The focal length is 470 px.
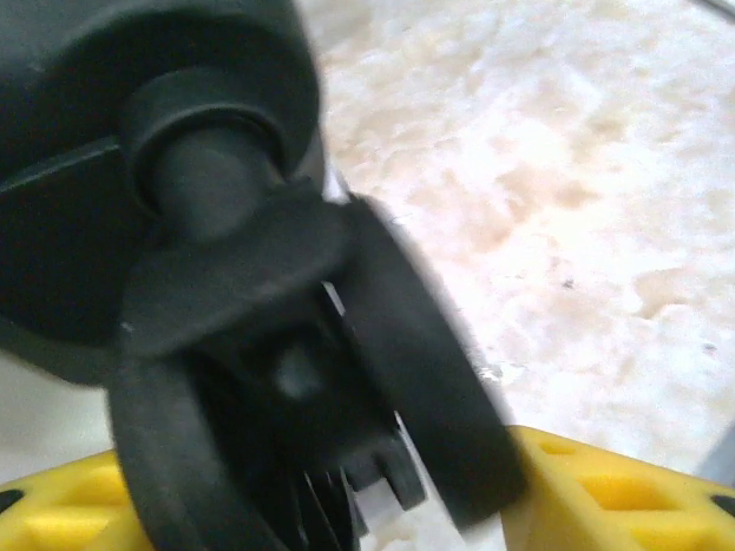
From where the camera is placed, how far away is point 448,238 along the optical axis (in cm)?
29.9

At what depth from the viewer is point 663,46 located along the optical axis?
0.372 meters

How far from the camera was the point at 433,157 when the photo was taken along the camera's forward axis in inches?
12.81

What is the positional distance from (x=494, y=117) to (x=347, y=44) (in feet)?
0.435

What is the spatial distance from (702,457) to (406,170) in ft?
0.784

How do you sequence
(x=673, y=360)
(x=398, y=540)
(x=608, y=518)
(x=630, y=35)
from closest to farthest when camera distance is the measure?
(x=608, y=518) → (x=398, y=540) → (x=673, y=360) → (x=630, y=35)

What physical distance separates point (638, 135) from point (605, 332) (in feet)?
0.516

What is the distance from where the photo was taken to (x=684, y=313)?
280 mm

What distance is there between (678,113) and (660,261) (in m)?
0.129

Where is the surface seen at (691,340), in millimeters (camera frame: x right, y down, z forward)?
(191, 38, 273)

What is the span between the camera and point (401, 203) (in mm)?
310

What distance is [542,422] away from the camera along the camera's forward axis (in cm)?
25.3

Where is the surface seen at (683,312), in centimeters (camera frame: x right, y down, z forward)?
(19.1, 2.2, 28.0)

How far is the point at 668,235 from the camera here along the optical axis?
302 mm

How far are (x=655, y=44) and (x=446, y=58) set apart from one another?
170 millimetres

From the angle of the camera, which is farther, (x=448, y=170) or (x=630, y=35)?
(x=630, y=35)

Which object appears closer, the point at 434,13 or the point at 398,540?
the point at 398,540

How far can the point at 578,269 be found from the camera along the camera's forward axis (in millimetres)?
291

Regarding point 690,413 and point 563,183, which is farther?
point 563,183

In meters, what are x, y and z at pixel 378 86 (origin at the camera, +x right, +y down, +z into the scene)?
(0.008, -0.143, 0.352)

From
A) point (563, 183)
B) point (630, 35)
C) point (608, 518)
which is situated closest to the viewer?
point (608, 518)

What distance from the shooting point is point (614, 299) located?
28.3cm

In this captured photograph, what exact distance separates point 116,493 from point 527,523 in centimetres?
6.6
